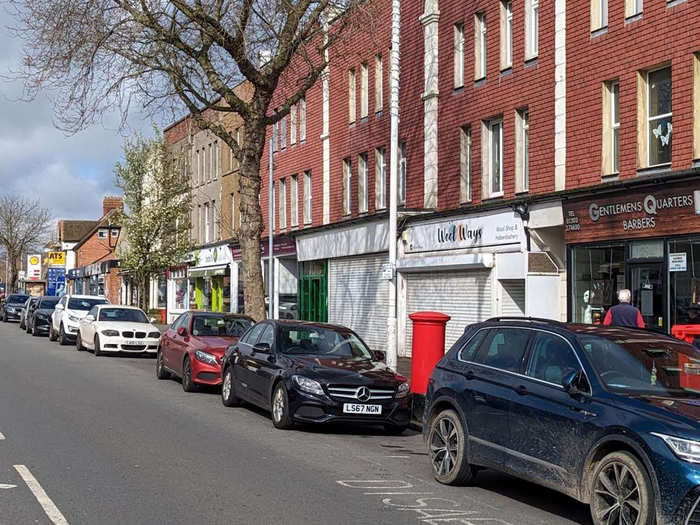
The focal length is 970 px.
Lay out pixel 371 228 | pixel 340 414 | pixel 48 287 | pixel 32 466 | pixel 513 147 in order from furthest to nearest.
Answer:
pixel 48 287
pixel 371 228
pixel 513 147
pixel 340 414
pixel 32 466

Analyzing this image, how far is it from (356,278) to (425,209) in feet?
15.7

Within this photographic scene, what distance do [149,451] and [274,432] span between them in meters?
2.48

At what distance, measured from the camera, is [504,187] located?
22.1 metres

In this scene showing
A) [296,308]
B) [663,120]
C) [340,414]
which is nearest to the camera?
[340,414]

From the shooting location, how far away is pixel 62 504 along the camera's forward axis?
7.35m

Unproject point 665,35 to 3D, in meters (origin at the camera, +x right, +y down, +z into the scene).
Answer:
(5.46, -3.95, 17.57)

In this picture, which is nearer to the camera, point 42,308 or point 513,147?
point 513,147

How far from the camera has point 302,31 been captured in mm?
20370

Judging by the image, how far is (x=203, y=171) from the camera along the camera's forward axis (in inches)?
1852

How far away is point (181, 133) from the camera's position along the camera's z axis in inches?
2066

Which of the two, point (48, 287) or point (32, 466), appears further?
point (48, 287)

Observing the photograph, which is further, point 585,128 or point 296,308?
point 296,308

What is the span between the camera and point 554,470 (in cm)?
757

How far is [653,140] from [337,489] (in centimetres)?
1165

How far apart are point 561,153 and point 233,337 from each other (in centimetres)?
764

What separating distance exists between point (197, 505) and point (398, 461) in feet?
11.2

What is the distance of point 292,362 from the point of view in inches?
504

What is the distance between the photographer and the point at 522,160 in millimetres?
21667

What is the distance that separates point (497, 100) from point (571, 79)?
256cm

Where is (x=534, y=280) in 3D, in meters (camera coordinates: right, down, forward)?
(3.83, 0.38, 20.70)

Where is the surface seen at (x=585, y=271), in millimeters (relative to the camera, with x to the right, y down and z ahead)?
(4517, 187, 19181)

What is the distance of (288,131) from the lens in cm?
3546
